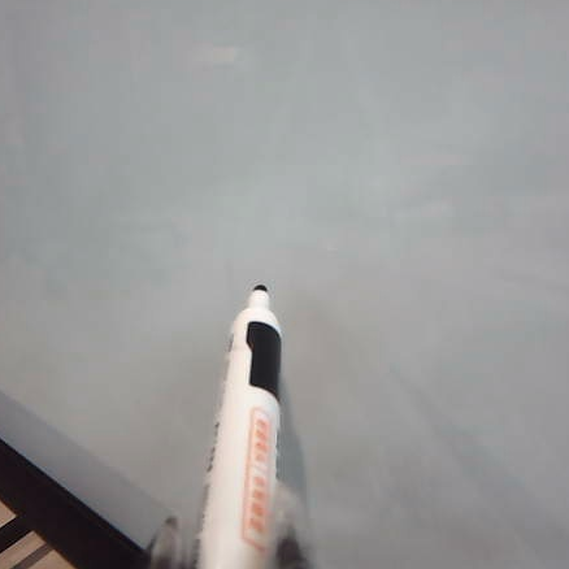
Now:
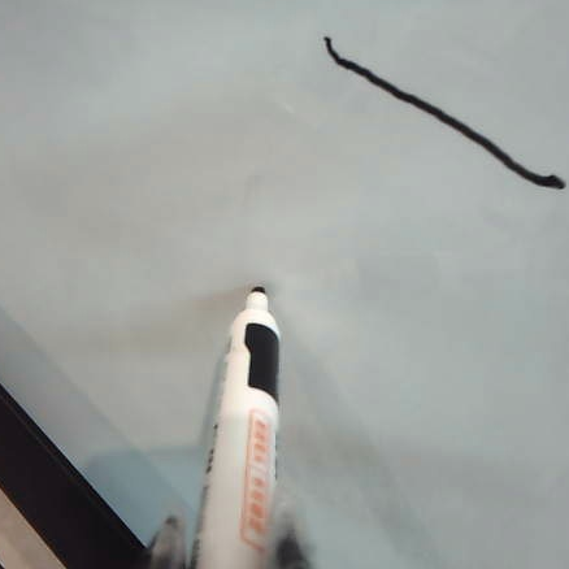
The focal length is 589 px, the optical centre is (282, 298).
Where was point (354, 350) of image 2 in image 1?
[330, 367]
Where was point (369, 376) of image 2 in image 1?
[346, 383]
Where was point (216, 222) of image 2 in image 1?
[217, 311]
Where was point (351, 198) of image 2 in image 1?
[288, 258]
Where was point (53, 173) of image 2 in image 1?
[109, 320]
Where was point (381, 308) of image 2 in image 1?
[333, 328]
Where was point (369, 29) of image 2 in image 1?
[261, 152]
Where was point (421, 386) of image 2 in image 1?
[379, 375]
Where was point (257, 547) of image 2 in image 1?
moved
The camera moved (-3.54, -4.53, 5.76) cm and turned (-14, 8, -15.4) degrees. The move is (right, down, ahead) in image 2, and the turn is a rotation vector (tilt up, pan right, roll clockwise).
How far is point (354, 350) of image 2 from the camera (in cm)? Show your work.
Same point in image 1: (330, 367)
Lens distortion: small
Corrected for the turn = (330, 367) rotated by (14, -8, 15.4) degrees = (248, 223)
Disparity in y = 223 − 350 = -127 px
Pixels from centre = 223 − 298 = -75 px
Depth = (focal length × move down − pixels from centre × move ahead) ÷ disparity = (589 × (-4.53) − (-75) × 5.76) ÷ (-127) = (-2668.17 − (-432)) ÷ (-127) = -2236.17 ÷ (-127) = 17.6 cm
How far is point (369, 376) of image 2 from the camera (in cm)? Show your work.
Same point in image 1: (346, 383)
Lens distortion: small
Corrected for the turn = (346, 383) rotated by (14, -8, 15.4) degrees = (259, 243)
Disparity in y = 243 − 376 = -133 px
Pixels from centre = 243 − 298 = -55 px
Depth = (focal length × move down − pixels from centre × move ahead) ÷ disparity = (589 × (-4.53) − (-55) × 5.76) ÷ (-133) = (-2668.17 − (-316.8)) ÷ (-133) = -2351.37 ÷ (-133) = 17.7 cm
